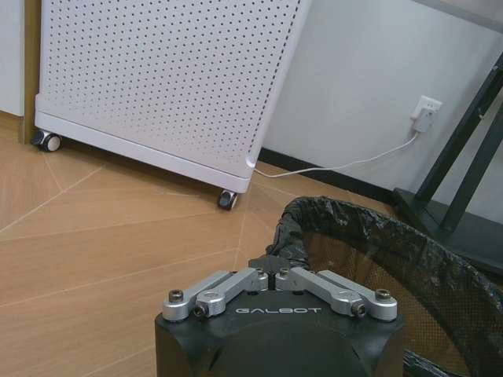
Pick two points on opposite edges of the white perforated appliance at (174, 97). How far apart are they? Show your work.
Physical span ≈ 56.2 cm
Edges: (40, 88), (274, 104)
Span in the image = √((274 − 40)² + (104 − 88)²) = 235 px
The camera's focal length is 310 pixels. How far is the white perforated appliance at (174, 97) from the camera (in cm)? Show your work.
Depth = focal length × physical span ÷ span in the image = 310 × 56.2 ÷ 235 = 74.1 cm
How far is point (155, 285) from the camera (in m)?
0.519
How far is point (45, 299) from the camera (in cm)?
43.4
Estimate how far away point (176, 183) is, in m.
0.867
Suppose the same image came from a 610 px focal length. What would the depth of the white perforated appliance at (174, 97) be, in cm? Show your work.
Depth = focal length × physical span ÷ span in the image = 610 × 56.2 ÷ 235 = 145.9 cm
